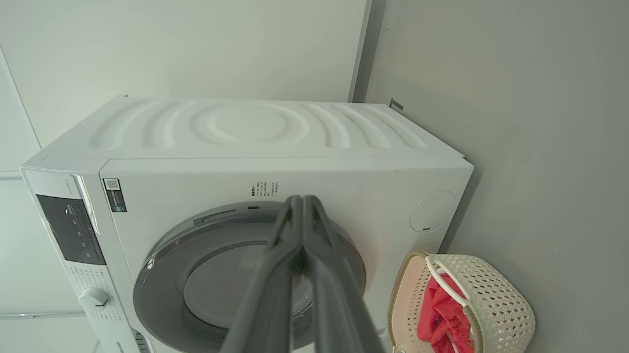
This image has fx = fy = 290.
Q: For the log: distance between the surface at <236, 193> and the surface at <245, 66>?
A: About 0.593 m apart.
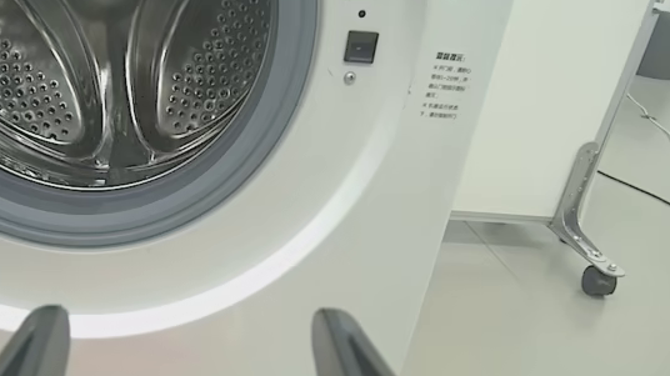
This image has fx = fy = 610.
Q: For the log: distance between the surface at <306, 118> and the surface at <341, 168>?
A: About 0.047 m apart.
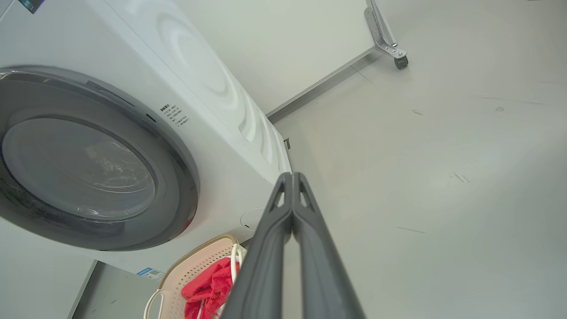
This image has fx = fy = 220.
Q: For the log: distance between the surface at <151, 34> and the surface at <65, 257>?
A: About 1.246 m apart.
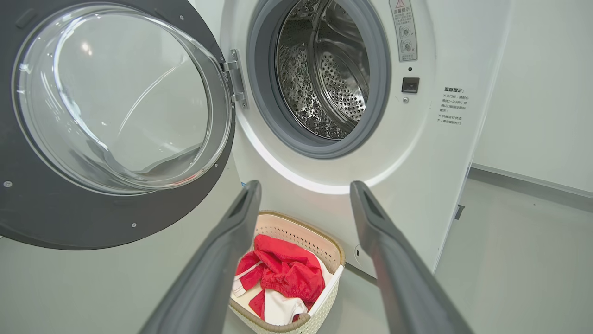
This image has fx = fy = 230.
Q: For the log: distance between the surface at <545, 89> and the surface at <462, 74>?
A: About 0.619 m apart.
